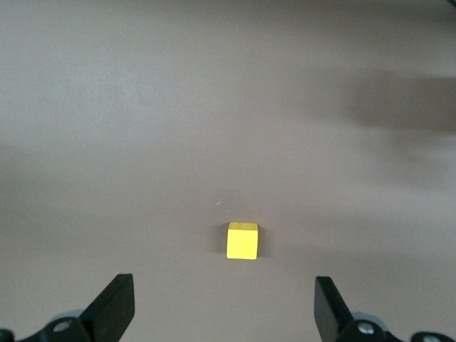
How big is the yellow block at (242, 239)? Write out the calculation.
Physical size ≈ 6.1 cm
Edges: (241, 258), (243, 222)
Size in the image = √((243 − 241)² + (258 − 222)²) = 36 px
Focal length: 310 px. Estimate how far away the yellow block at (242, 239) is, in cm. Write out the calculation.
Depth = focal length × physical size ÷ size in the image = 310 × 6.1 ÷ 36 = 52.5 cm
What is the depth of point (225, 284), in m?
0.566
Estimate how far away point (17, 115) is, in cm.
54.5
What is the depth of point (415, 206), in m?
0.549
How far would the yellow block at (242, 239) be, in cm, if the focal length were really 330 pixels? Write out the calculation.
Depth = focal length × physical size ÷ size in the image = 330 × 6.1 ÷ 36 = 55.9 cm
